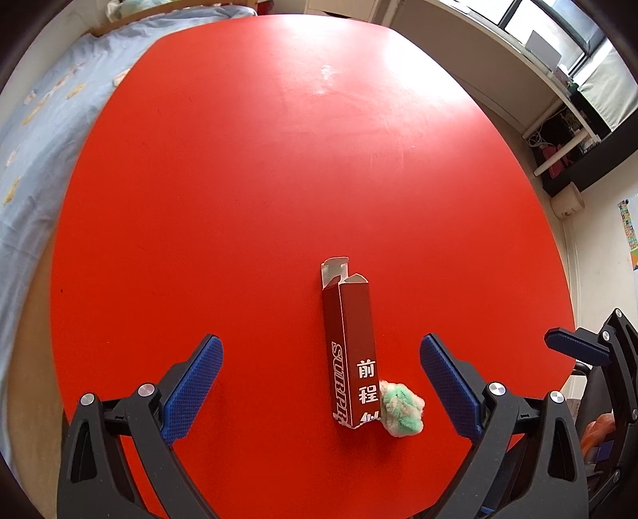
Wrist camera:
The scene depth at the red table at (247, 168) is 15.7 cm.
The scene depth at the surface at (427, 298) is 15.0 cm.
The scene depth at the surface at (215, 323) is 12.5 cm.
The scene depth at the surface at (294, 229) is 14.9 cm.
